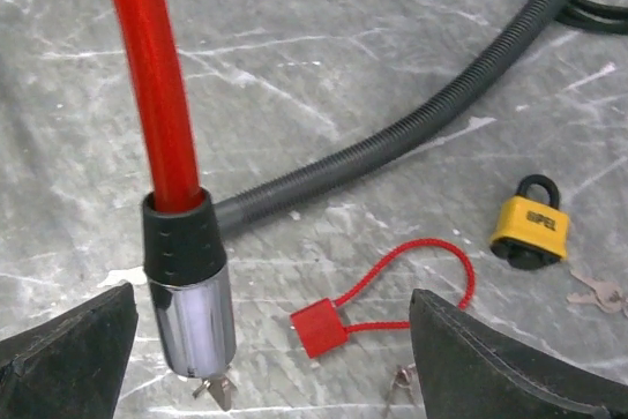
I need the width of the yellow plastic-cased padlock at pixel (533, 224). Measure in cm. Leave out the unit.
4.9

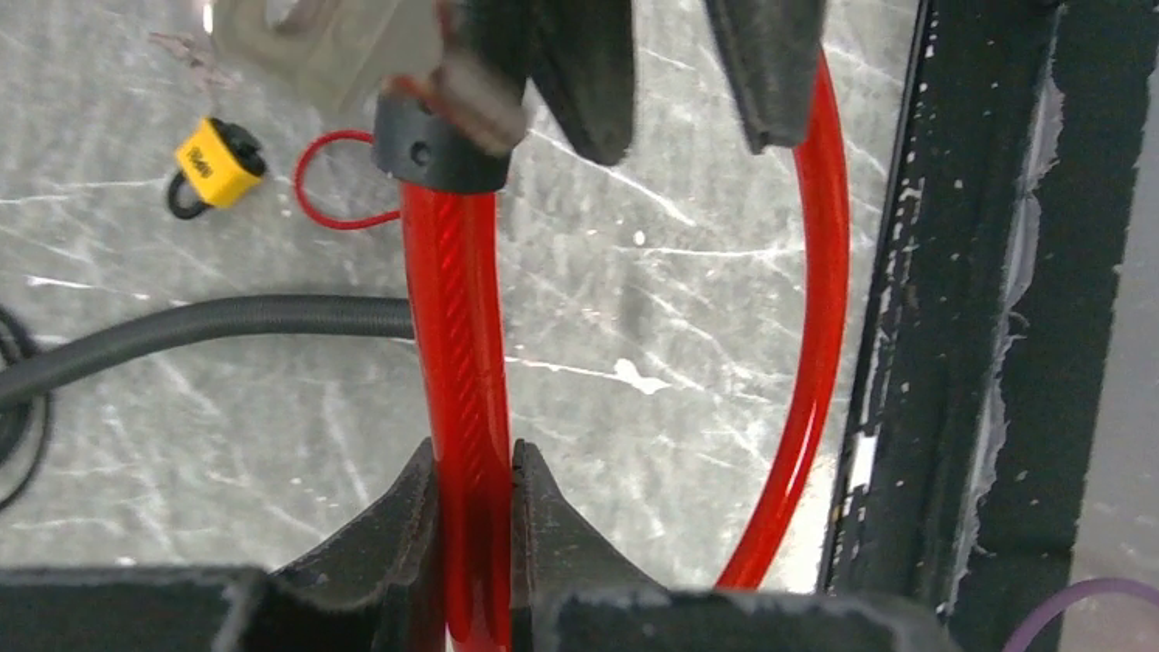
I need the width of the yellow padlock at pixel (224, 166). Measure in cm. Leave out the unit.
4.8

